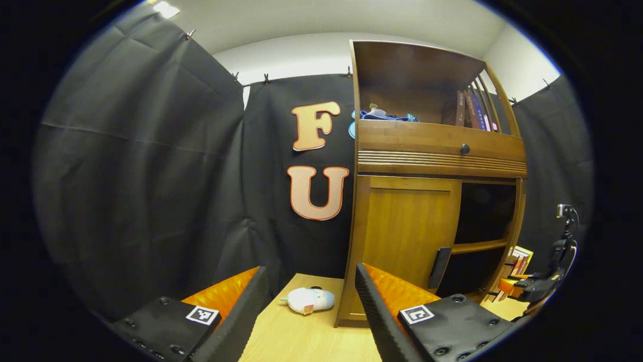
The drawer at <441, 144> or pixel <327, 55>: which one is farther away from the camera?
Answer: The more distant is pixel <327, 55>.
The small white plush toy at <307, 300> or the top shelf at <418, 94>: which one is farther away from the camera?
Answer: The more distant is the top shelf.
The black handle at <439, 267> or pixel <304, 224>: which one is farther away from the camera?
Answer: The more distant is pixel <304, 224>.
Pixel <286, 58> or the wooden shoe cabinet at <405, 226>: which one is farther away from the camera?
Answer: The more distant is pixel <286, 58>.
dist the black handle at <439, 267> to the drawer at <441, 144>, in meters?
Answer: About 0.362 m.
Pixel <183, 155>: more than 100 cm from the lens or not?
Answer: no
